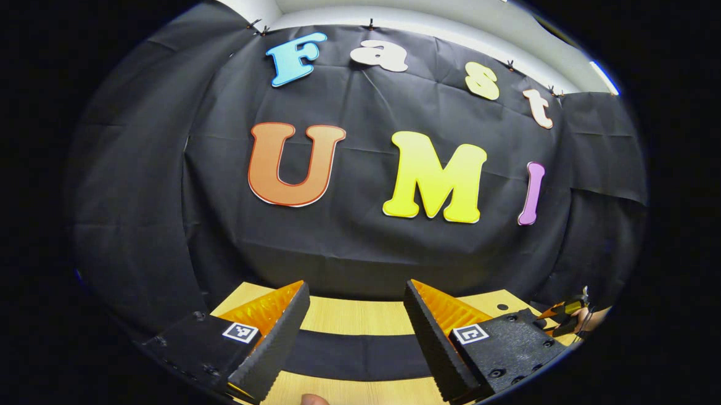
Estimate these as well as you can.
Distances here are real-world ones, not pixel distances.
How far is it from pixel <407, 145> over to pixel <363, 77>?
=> 34.3 centimetres.
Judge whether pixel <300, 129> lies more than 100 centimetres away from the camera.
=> No.
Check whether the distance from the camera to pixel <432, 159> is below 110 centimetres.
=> Yes.
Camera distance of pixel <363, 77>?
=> 58.7 centimetres.
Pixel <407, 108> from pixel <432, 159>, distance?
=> 22.1 centimetres.
